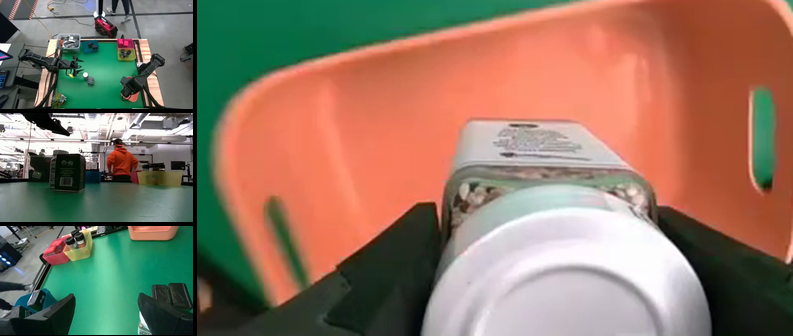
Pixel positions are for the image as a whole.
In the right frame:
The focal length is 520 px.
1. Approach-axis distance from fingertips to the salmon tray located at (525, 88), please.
That'd be 14.7 centimetres.
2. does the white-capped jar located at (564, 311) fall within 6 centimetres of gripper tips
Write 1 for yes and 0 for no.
1
